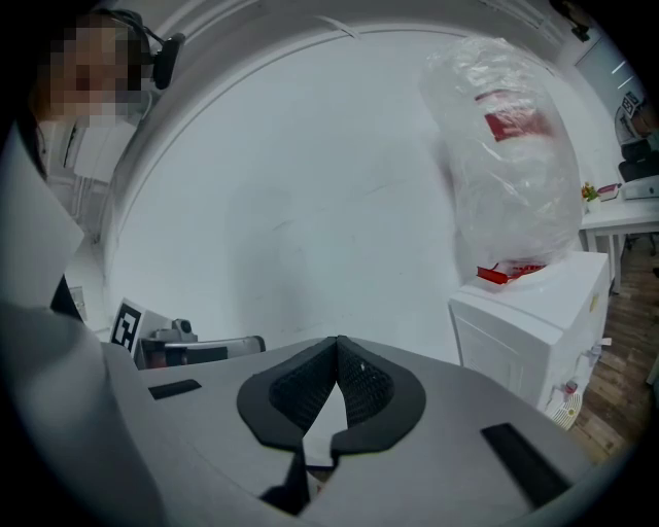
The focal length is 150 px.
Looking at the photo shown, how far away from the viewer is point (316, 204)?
0.39 meters

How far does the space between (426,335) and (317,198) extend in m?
0.46

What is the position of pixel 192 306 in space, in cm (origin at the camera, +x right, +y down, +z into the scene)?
(-53.9, 17.7, 46.2)

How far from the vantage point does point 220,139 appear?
457 mm

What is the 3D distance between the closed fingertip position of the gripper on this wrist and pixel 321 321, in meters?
0.30

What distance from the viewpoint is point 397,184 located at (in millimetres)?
354

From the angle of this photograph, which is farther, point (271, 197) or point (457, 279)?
point (271, 197)

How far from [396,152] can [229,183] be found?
52.8 cm

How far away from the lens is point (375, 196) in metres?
0.36

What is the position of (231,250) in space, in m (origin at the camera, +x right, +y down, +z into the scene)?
(-0.314, -0.029, 0.429)

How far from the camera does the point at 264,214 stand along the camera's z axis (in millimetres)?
412

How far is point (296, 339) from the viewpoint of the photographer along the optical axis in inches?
15.58

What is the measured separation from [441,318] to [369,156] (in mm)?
462

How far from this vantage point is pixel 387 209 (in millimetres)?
360

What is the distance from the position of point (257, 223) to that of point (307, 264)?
18.9cm

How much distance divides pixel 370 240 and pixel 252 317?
0.40 meters

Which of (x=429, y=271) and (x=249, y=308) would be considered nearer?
(x=429, y=271)

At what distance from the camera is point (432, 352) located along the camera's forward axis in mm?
339

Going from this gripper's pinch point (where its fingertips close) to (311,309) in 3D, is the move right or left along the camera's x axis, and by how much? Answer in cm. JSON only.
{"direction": "left", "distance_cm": 4.9}

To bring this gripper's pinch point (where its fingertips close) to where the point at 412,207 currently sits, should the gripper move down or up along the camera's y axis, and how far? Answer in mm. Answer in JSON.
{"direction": "up", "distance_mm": 183}

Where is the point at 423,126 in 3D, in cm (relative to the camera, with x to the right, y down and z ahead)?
(26.3, -39.0, 33.0)

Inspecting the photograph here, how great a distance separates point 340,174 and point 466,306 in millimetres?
426

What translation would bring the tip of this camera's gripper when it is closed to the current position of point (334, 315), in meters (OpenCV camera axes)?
(0.009, 0.088, 0.276)

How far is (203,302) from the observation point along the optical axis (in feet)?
1.48
